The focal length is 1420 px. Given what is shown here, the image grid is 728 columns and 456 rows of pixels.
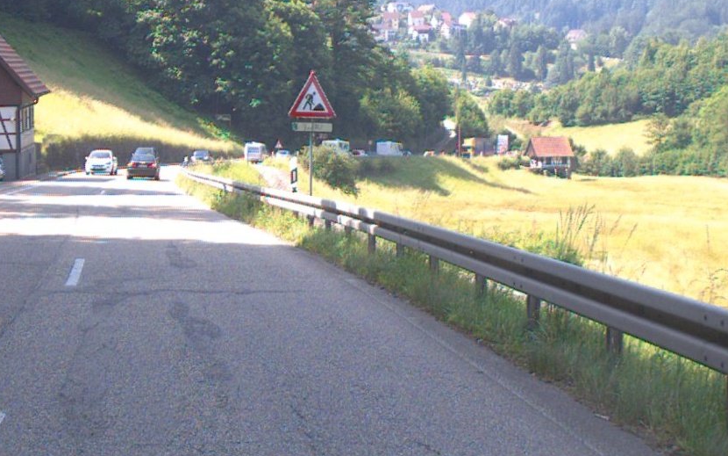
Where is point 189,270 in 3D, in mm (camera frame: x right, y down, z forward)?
(-2239, 512, 18102)

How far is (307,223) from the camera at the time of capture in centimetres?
2558

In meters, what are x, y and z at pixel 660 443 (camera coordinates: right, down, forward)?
(1.55, 1.07, 7.69)

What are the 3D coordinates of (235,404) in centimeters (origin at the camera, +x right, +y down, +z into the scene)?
(-78, 101, 858)

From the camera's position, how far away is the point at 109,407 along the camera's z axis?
331 inches

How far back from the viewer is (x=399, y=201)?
713 inches

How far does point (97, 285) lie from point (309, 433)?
8.46 metres

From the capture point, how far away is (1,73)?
67923 mm

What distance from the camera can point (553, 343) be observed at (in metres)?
10.2

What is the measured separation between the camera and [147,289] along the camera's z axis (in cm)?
1545

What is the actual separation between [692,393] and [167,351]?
13.8ft

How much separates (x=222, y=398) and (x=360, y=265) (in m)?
9.75

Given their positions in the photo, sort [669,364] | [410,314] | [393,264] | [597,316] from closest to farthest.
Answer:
[669,364] → [597,316] → [410,314] → [393,264]

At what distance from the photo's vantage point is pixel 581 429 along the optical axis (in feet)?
26.5

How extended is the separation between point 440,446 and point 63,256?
43.4 feet

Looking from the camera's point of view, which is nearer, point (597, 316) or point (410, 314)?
point (597, 316)

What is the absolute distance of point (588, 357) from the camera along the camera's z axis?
9545 mm

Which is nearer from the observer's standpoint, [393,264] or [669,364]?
[669,364]

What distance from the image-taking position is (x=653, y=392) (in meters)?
8.31

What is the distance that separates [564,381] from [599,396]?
0.71 metres

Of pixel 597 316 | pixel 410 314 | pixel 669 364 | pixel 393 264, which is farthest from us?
pixel 393 264

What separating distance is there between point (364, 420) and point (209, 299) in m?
6.52
